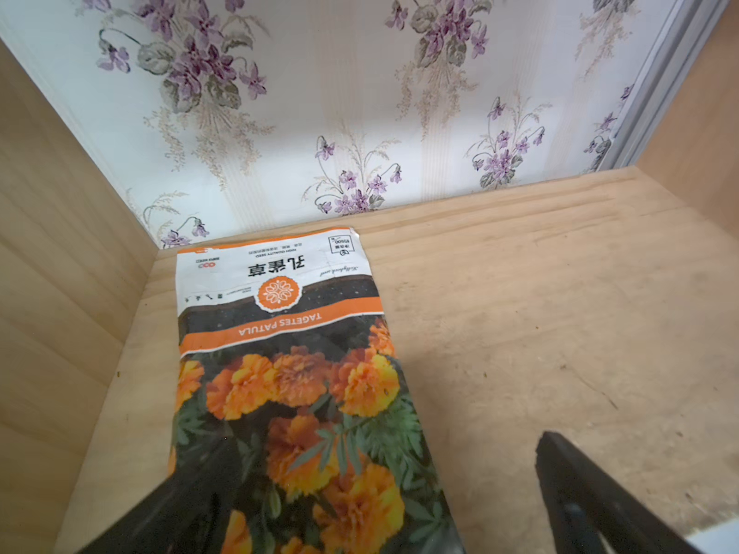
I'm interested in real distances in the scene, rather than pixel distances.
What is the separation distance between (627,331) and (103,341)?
0.854 feet

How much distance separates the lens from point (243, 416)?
0.450ft

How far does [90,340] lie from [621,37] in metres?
0.564

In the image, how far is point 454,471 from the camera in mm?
122

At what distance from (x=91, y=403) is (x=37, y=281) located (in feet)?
0.177

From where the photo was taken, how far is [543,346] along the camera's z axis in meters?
0.151

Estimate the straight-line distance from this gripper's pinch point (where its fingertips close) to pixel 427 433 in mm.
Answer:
42

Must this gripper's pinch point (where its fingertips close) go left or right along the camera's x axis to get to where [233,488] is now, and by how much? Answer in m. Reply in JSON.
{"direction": "left", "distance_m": 0.046}

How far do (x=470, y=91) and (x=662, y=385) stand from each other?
0.311 meters

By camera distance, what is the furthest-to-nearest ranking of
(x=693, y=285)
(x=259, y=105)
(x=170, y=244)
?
(x=170, y=244) > (x=259, y=105) > (x=693, y=285)

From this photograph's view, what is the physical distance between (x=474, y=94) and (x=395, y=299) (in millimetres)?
277

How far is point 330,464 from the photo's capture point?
0.123m

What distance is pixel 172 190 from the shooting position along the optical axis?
0.984ft

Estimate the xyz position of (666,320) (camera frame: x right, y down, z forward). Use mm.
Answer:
(156, 21, 153)

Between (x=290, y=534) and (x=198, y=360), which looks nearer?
(x=290, y=534)

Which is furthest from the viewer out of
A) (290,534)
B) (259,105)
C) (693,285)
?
(259,105)

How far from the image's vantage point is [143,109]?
0.254m

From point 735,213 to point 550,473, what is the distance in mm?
224

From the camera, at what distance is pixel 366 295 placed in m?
0.175

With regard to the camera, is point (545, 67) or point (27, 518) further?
point (545, 67)

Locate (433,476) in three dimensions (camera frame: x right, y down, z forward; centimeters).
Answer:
(2.5, 7.3, 12.1)

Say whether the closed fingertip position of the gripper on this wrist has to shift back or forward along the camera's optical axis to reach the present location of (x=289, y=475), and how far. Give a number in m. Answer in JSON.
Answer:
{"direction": "forward", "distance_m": 0.026}

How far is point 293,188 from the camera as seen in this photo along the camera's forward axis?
1.110ft

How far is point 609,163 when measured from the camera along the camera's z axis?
0.474m

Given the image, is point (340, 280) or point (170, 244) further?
point (170, 244)

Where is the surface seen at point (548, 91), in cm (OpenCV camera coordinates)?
(21.8, -21.2, 36.3)

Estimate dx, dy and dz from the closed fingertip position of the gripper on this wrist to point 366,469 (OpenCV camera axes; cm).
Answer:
(-0.7, 2.1, 2.6)
